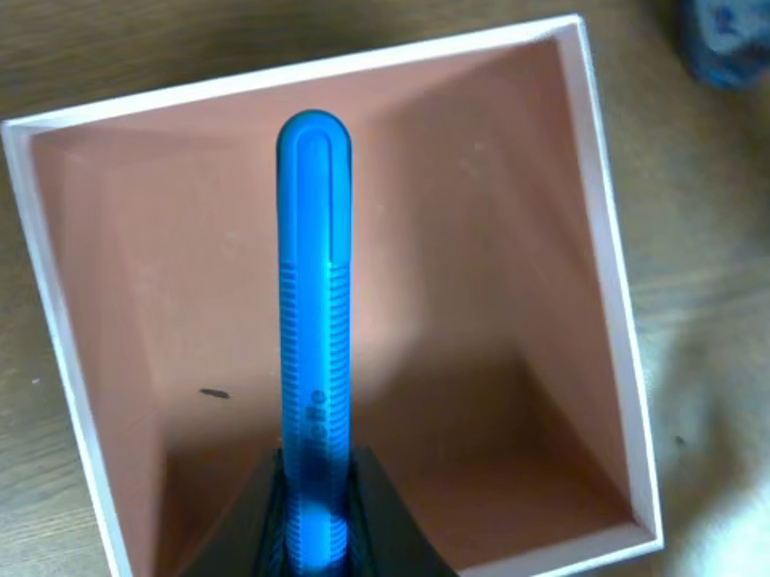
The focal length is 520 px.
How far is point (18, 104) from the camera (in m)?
0.248
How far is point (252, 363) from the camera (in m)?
0.264
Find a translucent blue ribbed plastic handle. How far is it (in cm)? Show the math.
Position in the image: (315, 170)
Opposite edges: (281, 343), (348, 343)
Size in the image = 348 - 281 = 67 px
True size ≈ 1.0 cm
Depth = focal length * true size / size in the image = 520 * 1.0 / 67 = 7.8 cm
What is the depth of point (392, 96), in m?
0.229
